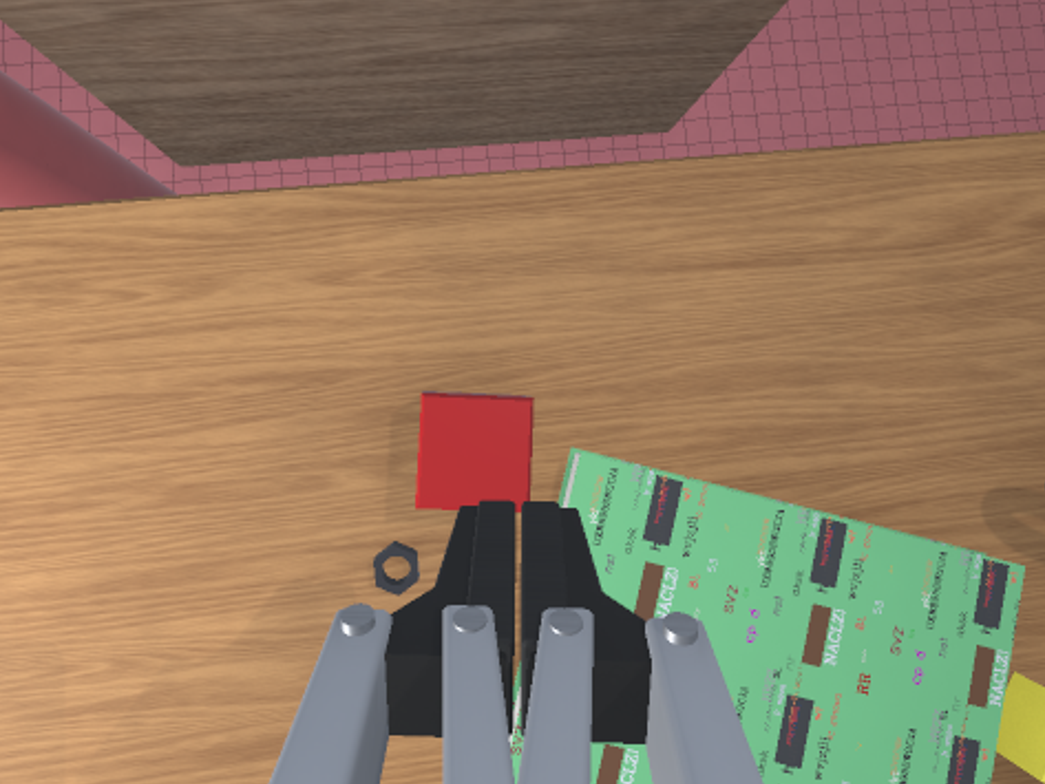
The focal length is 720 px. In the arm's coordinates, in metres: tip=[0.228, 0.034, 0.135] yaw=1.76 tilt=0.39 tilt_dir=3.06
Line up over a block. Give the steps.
Block: pixel (473, 449)
Spot straight below the gripper: (482, 464)
Gap right in the image: about -0.003 m
Gap up in the image: about 0.006 m
Image right, in the arm's axes = (cos(yaw), sin(yaw)) = (cos(1.76), sin(1.76)) = (-0.188, 0.982)
Image up, in the arm's axes = (-sin(yaw), cos(yaw)) = (-0.982, -0.188)
Move = gap right * image right + gap up * image up = -0.003 * (-0.188, 0.982) + 0.006 * (-0.982, -0.188) = (-0.005, -0.004) m
Target = tip + move = (0.228, 0.034) + (-0.005, -0.004) = (0.223, 0.030) m
Length of the move = sqrt((-0.005)^2 + (-0.004)^2) = 0.006 m
Lined up before the move (within 0.02 m)? 0.006 < 0.02, so yes
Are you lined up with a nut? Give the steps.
Nut: pixel (389, 581)
Spot straight below the gripper: (482, 464)
Gap right in the image: about -0.033 m
Gap up in the image: about -0.048 m
Image right, in the arm's axes = (cos(yaw), sin(yaw)) = (cos(1.76), sin(1.76)) = (-0.188, 0.982)
Image up, in the arm's axes = (-sin(yaw), cos(yaw)) = (-0.982, -0.188)
Move = gap right * image right + gap up * image up = -0.033 * (-0.188, 0.982) + (-0.048) * (-0.982, -0.188) = (0.053, -0.023) m
Target = tip + move = (0.228, 0.034) + (0.053, -0.023) = (0.281, 0.011) m
Length of the move = sqrt(0.053^2 + (-0.023)^2) = 0.058 m
Lined up (within 0.02 m)? 0.058 >= 0.02, so no
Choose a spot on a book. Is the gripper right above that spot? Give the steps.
Book: pixel (816, 663)
Spot straight below the gripper: (482, 464)
Gap right in the image: about 0.124 m
Gap up in the image: about -0.074 m
Image right, in the arm's axes = (cos(yaw), sin(yaw)) = (cos(1.76), sin(1.76)) = (-0.188, 0.982)
Image up, in the arm's axes = (-sin(yaw), cos(yaw)) = (-0.982, -0.188)
Move = gap right * image right + gap up * image up = 0.124 * (-0.188, 0.982) + (-0.074) * (-0.982, -0.188) = (0.049, 0.136) m
Target = tip + move = (0.228, 0.034) + (0.049, 0.136) = (0.277, 0.170) m
Length of the move = sqrt(0.049^2 + 0.136^2) = 0.145 m
Lined up (within 0.02 m)? 0.145 >= 0.02, so no
